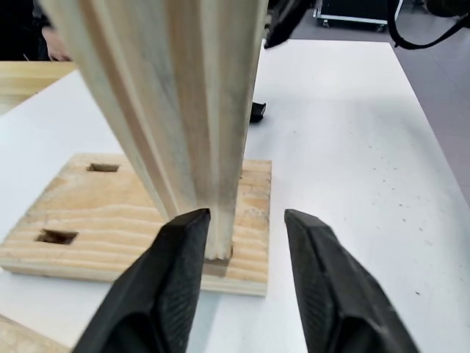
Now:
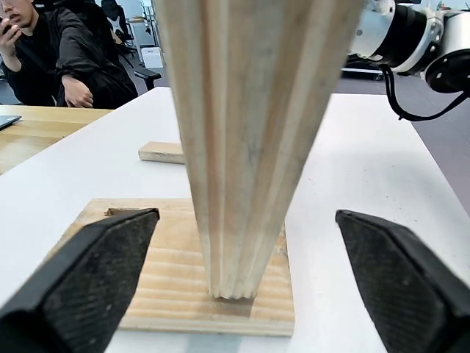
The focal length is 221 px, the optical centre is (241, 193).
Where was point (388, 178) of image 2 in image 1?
[376, 131]
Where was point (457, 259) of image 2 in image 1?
[435, 207]
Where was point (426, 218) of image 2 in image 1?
[409, 169]
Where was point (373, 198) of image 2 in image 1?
[359, 150]
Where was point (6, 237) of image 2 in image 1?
out of view
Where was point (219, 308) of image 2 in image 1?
hidden
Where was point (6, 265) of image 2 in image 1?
out of view
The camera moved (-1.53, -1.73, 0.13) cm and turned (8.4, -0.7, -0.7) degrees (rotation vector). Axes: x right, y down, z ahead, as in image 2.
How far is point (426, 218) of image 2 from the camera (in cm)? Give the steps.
Match in image 1: (409, 169)
Lens distortion: small
With the camera's turn undone = (409, 169) rotated by (-8.4, 0.7, 0.7) degrees = (413, 204)
Parallax in y = 204 − 218 = -14 px
Pixels from centre = 204 − 193 = 11 px
Depth = (focal length × move down − pixels from centre × move ahead) / parallax = (221 × (-1.73) − 11 × 0.13) / (-14) = (-382.33 − 1.43) / (-14) = -383.76 / (-14) = 27.4 cm
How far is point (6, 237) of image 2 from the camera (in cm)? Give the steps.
Match in image 1: out of view, so can't triangulate
Depth ≈ 25.9 cm
